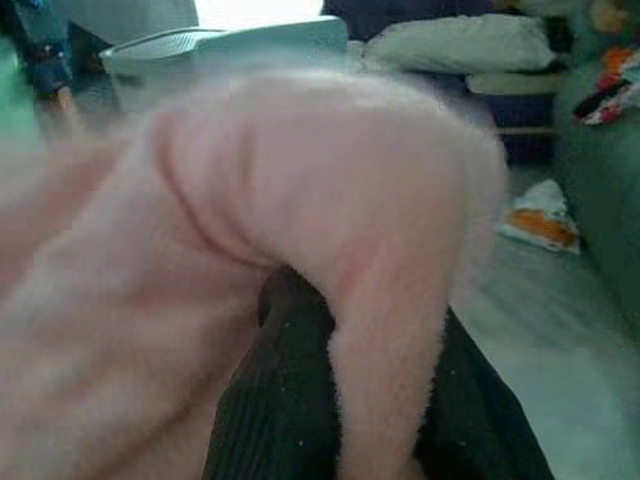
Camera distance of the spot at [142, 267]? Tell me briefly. The spot at [142, 267] lies at roughly 9.4cm from the camera.
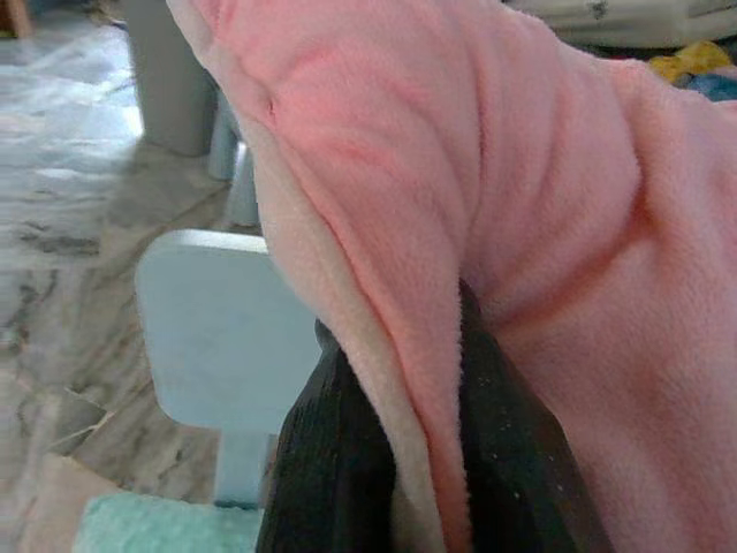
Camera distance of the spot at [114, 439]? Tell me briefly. The spot at [114, 439] lies at roughly 88.1cm from the camera.
